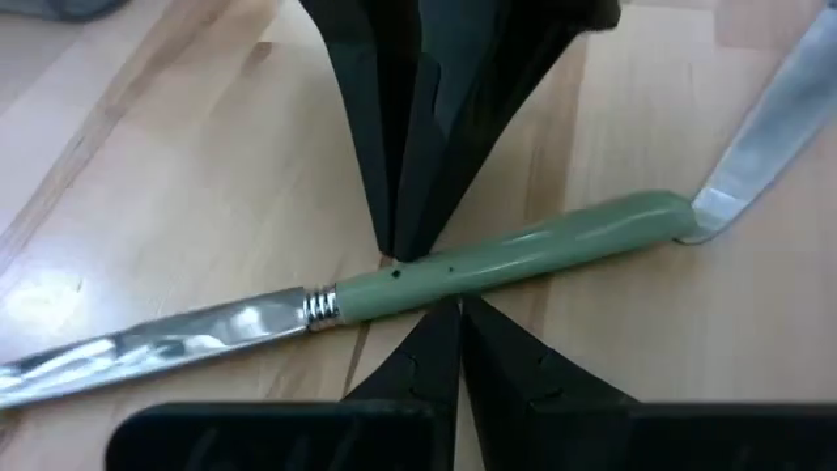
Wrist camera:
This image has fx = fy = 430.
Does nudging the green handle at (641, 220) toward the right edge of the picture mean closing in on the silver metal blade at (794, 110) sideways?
yes
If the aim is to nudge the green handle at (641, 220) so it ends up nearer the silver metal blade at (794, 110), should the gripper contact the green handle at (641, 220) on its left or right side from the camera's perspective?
left
